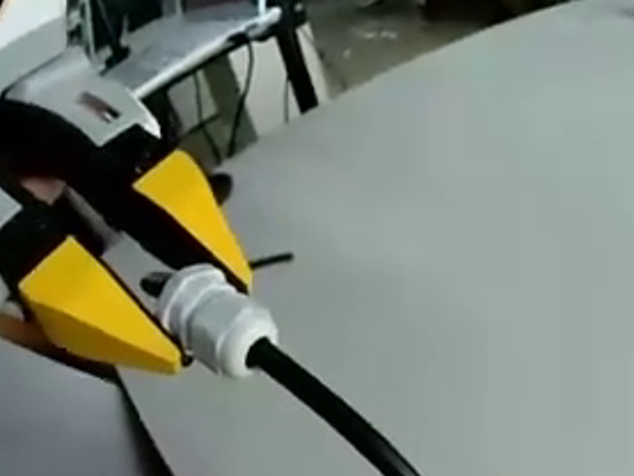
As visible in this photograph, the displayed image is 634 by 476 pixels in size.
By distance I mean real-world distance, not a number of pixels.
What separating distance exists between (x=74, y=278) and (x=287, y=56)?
689mm

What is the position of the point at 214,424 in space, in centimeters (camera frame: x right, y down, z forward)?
(-7.2, 11.6, 29.7)

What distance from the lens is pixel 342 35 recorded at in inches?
147.48

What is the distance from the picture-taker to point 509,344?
267mm

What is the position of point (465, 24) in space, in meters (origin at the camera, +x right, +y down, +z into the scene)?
(0.974, -1.619, 3.227)

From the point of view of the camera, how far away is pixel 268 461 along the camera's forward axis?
262mm

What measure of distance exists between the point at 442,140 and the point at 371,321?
0.243 m

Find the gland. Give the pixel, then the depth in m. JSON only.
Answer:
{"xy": [209, 328], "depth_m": 0.110}

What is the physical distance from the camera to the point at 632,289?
0.266 m

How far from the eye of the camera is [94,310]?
110 millimetres

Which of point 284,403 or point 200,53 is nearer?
point 284,403

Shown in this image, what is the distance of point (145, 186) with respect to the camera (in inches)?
5.21

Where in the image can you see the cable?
(369,440)

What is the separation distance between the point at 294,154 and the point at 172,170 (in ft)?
1.390

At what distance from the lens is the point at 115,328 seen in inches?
4.31

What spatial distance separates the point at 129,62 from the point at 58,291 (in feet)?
2.285

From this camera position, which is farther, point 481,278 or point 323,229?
point 323,229

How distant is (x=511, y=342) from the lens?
268mm

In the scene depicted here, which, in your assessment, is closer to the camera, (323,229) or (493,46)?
(323,229)
